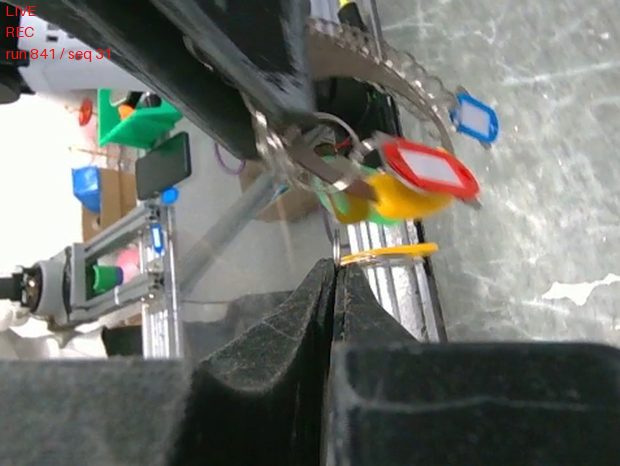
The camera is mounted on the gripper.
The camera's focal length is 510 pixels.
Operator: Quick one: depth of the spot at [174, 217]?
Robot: 0.88 meters.
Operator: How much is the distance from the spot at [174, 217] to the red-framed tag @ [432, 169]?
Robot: 0.76 meters.
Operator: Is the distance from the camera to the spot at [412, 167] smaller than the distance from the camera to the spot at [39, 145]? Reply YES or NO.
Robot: YES.
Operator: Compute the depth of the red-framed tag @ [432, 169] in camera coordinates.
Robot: 0.17 meters.
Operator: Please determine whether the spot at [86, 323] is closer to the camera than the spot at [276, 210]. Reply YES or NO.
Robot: NO.
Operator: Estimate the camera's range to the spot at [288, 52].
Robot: 0.14 meters.
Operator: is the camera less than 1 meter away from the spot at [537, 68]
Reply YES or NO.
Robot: YES.
